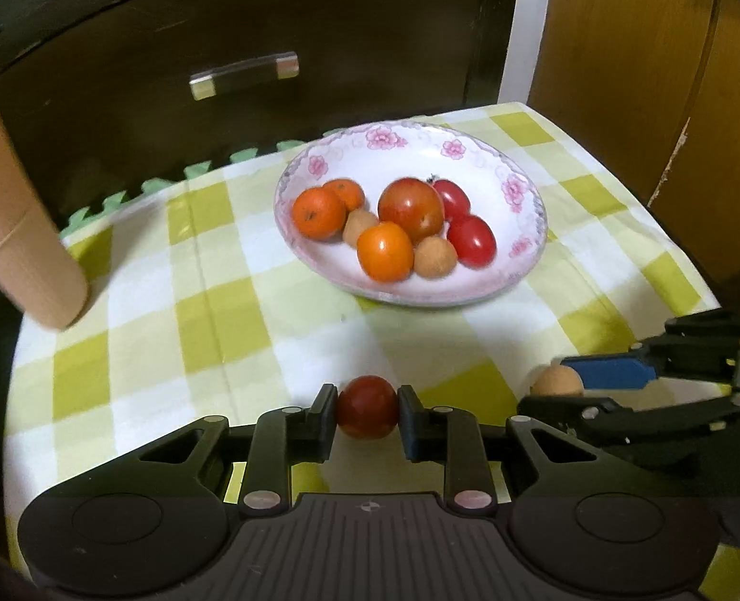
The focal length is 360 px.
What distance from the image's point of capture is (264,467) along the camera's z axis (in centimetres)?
7.2

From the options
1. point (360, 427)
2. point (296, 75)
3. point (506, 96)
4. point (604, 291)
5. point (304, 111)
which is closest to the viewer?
point (360, 427)

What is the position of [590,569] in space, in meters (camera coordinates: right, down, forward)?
(0.034, 0.041, 0.035)

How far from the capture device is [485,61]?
0.311m

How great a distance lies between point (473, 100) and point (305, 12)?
8.35 inches

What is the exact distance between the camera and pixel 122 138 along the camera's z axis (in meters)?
0.244

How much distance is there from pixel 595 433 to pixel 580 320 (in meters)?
0.128

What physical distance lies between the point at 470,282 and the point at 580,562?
0.612ft

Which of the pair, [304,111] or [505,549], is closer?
[505,549]

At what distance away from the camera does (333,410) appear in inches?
5.22

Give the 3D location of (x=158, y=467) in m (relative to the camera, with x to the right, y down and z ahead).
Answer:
(-0.048, 0.037, 0.064)

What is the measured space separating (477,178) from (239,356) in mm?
222

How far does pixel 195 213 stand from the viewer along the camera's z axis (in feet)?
0.861

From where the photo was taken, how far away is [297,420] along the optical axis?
0.106 metres

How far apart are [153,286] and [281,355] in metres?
0.115

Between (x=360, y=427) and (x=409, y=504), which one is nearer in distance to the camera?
(x=409, y=504)

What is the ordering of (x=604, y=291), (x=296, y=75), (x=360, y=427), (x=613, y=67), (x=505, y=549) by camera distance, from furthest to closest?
(x=613, y=67) > (x=296, y=75) > (x=604, y=291) > (x=360, y=427) > (x=505, y=549)

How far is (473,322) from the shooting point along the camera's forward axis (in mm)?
213

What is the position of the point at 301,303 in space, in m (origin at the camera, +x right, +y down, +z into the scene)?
(-0.042, 0.002, 0.219)

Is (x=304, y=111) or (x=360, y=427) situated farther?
(x=304, y=111)

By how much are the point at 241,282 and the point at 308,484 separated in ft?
0.445

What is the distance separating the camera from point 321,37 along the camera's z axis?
9.82 inches

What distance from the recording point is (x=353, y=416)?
0.452 feet
